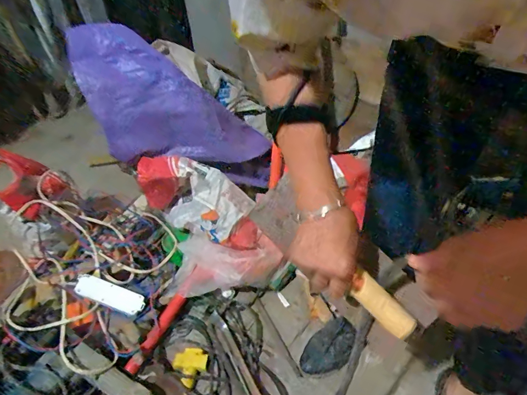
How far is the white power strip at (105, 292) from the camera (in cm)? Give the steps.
Edge pixels: (77, 281), (144, 307)
Physical size ≈ 18.2 cm
Apparent size = √((144 - 77)² + (307 - 281)²) = 72 px
Focal length ≈ 370 px
Depth = focal length · physical size / apparent size = 370 · 18.2 / 72 = 93.5 cm
